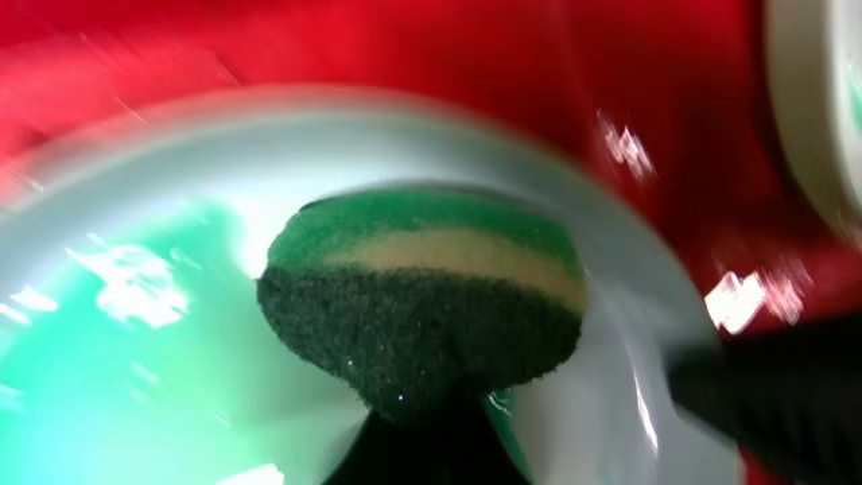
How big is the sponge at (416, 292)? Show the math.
Physical size ≈ 6.6 cm
Endpoints: (286, 345), (567, 232)
Size in the image = sqrt((567 - 286)^2 + (345 - 232)^2) = 303 px
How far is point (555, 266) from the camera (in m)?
0.093
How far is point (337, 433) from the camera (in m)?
0.101
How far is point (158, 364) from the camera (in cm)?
9.0
